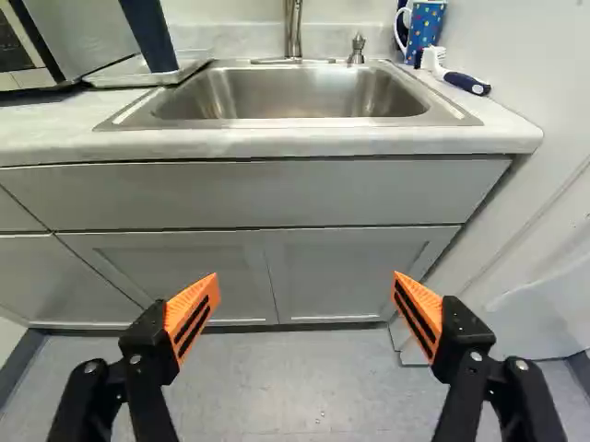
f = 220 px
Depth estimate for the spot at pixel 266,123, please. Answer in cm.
Maybe 35.3 cm.
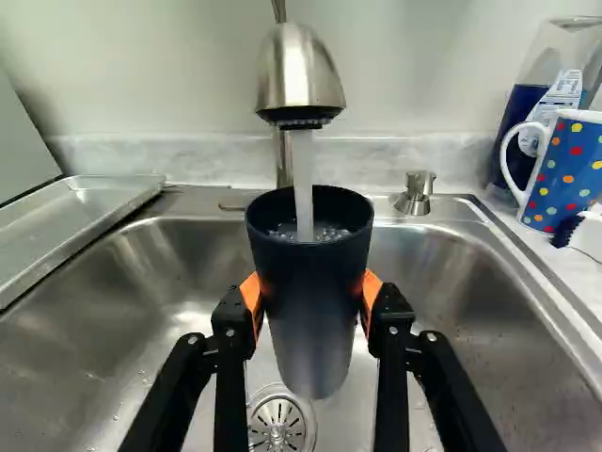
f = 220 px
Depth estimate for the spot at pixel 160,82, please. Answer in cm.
Maybe 39.2 cm.
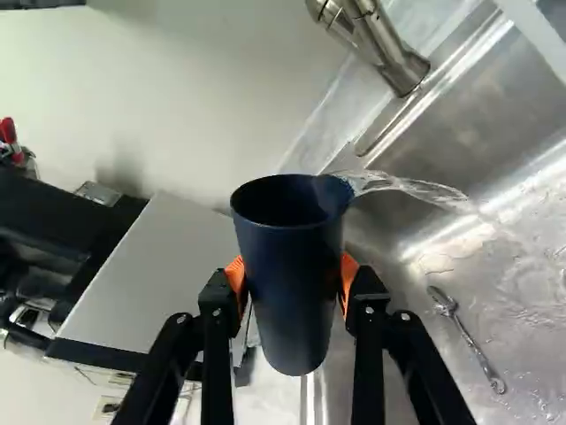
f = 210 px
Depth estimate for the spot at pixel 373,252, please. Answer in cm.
Maybe 43.8 cm.
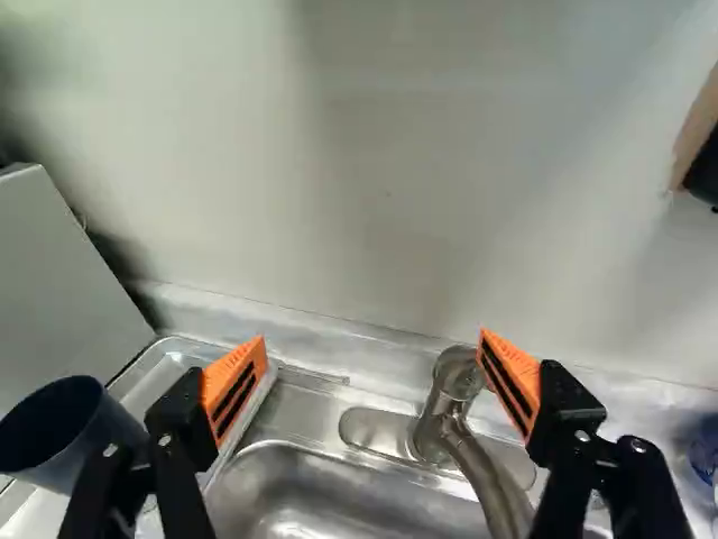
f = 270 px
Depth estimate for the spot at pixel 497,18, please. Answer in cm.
Maybe 18.6 cm.
